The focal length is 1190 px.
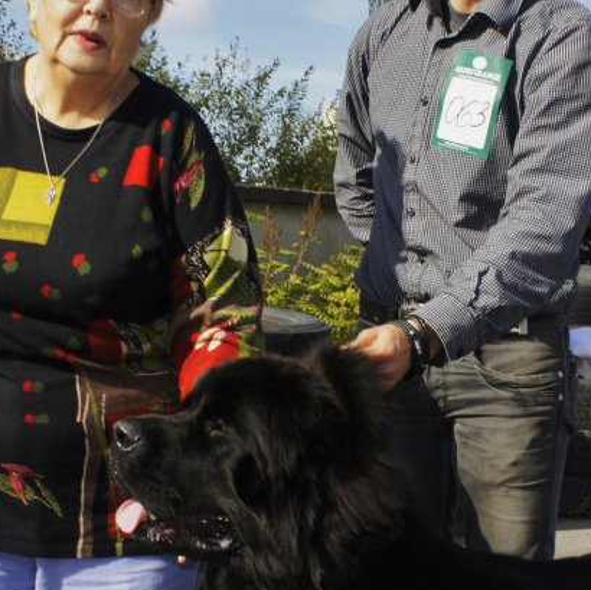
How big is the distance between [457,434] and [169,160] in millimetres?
1110

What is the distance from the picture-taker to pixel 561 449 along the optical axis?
10.4 feet

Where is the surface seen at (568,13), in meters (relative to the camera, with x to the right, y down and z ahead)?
(0.69, -0.70, 3.05)

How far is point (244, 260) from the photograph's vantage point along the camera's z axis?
2.66 metres

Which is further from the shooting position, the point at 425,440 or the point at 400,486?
the point at 425,440

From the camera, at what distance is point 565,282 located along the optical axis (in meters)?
3.01

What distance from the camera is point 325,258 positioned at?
994cm

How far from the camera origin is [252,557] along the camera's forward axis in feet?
7.56

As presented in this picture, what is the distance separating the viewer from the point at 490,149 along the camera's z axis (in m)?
3.03

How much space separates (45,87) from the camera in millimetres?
2640

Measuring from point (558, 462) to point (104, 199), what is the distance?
143cm

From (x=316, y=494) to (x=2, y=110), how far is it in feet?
3.60

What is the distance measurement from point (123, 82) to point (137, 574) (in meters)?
1.10

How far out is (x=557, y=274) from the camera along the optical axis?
2.91 m

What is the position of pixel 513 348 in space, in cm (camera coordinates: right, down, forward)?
(56, 14, 305)

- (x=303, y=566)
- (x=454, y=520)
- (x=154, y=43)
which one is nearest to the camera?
(x=303, y=566)

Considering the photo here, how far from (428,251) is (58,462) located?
114 cm

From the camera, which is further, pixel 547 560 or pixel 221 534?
pixel 547 560

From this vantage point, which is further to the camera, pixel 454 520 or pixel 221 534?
pixel 454 520

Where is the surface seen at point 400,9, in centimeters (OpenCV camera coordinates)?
(30, -81, 346)

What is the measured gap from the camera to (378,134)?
3.39 m

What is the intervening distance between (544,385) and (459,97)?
77cm

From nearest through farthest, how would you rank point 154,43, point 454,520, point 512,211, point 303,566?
point 303,566 → point 512,211 → point 454,520 → point 154,43
